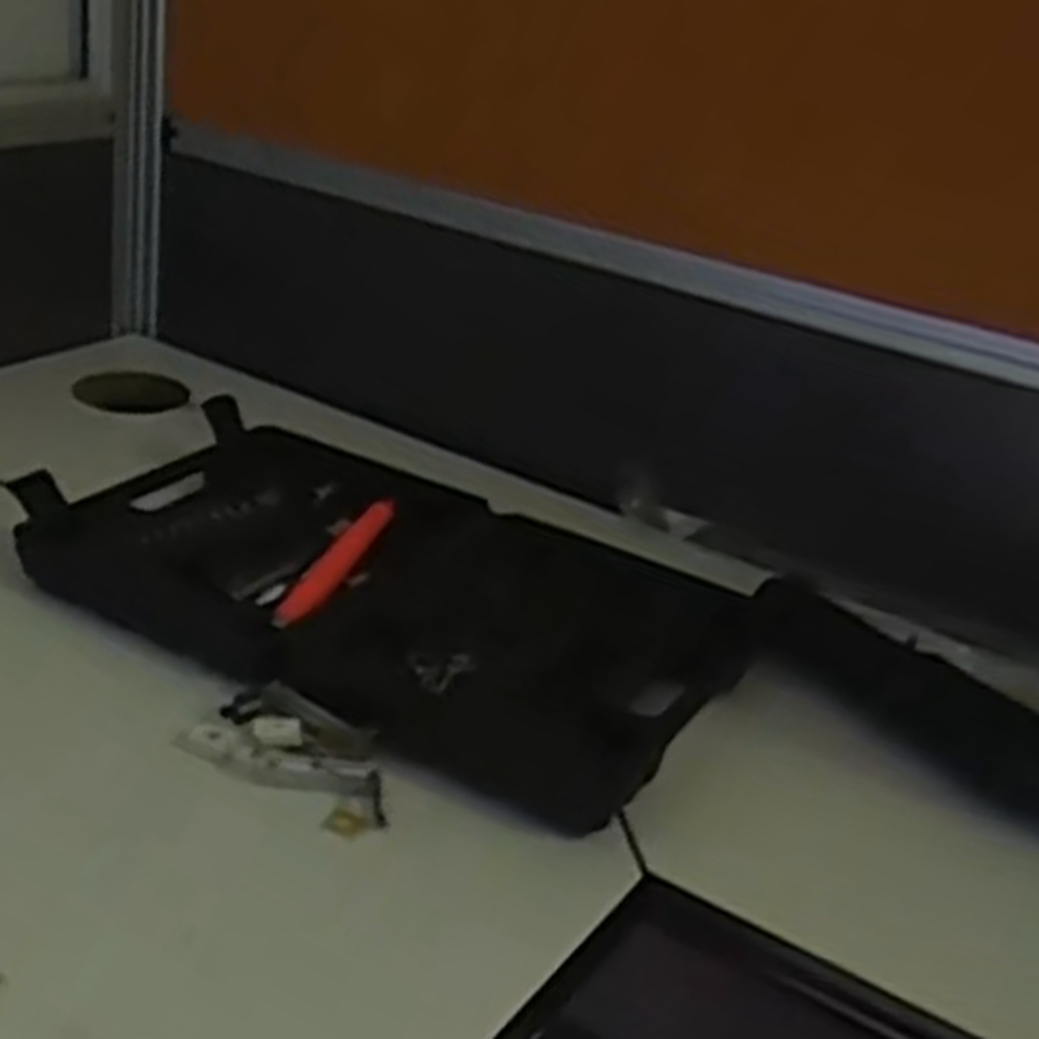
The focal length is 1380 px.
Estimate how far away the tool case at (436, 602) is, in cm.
69.8
